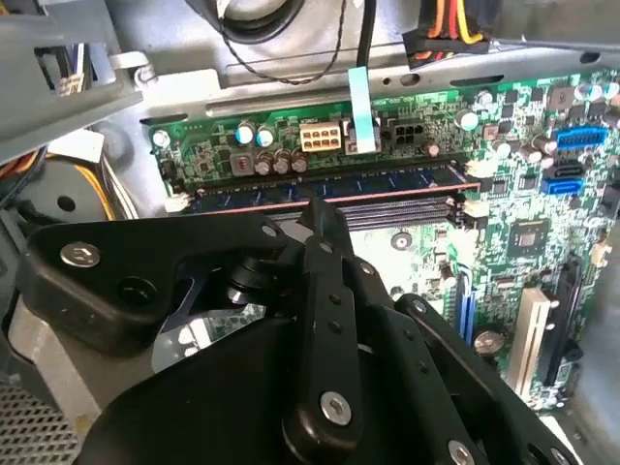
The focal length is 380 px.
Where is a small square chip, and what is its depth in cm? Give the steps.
Pixel: (528, 234)
Opposite edges: (510, 239), (546, 237)
Span in the image = √((546 - 510)² + (239 - 237)²) = 36 px
Real span ≈ 2.1 cm
Distance from the camera = focal length × real span / span in the image = 380 × 2.1 / 36 = 22.2 cm
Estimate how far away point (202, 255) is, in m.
0.090
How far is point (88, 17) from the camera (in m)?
0.154
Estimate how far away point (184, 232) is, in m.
0.092
